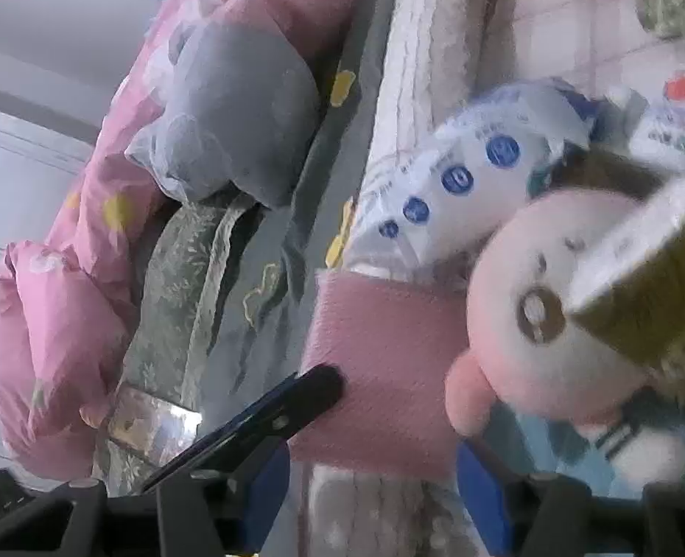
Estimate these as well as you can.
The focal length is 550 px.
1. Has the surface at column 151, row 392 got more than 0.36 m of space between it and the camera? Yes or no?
yes
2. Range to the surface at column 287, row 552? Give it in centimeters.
30.6 cm
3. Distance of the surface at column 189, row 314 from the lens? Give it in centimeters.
67.0 cm
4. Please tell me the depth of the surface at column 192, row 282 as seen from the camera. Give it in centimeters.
68.7 cm
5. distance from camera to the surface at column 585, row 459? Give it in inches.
8.9 in
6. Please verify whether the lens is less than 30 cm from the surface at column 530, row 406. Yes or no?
yes
